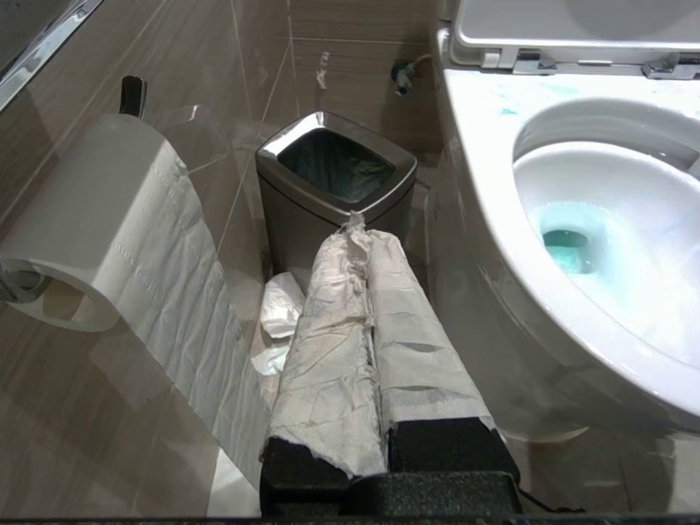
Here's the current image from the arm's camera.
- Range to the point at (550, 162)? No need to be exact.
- 66 centimetres
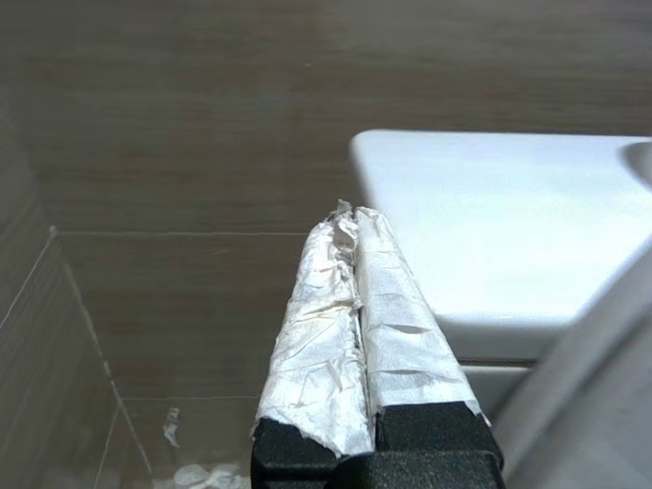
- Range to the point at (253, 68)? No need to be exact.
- 37 centimetres
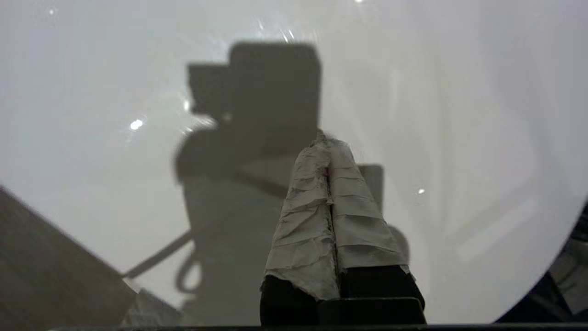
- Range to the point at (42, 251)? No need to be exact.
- 50 centimetres
